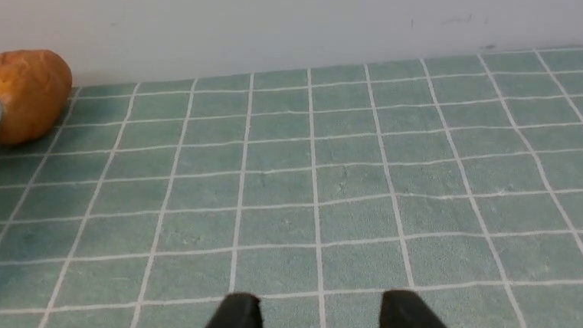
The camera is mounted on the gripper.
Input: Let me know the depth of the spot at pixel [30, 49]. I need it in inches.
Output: about 20.2 in
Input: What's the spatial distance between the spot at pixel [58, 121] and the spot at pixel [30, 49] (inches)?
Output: about 2.2 in
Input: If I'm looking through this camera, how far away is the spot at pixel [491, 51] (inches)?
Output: about 22.6 in
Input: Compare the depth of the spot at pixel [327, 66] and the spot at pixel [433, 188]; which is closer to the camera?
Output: the spot at pixel [433, 188]
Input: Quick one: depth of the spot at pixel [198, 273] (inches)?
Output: about 14.8 in
